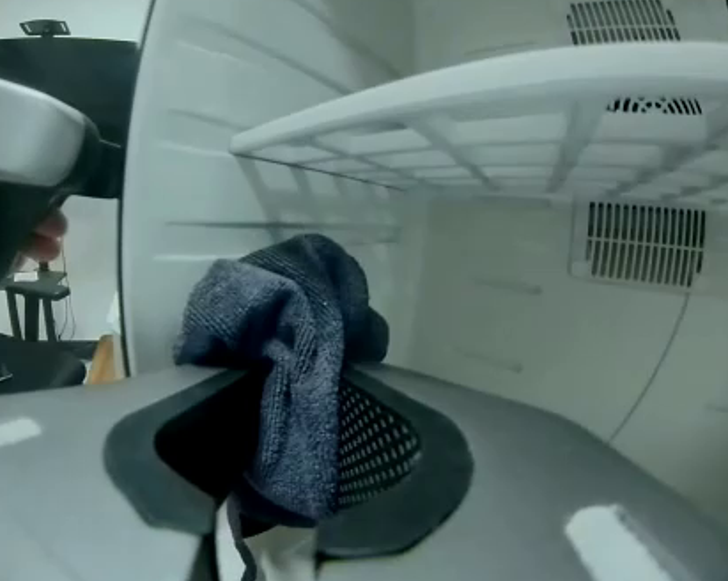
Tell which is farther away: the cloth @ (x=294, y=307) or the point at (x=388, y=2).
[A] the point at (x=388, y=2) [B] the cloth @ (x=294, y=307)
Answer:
[A] the point at (x=388, y=2)
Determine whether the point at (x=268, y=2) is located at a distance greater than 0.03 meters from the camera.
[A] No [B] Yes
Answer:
[B] Yes
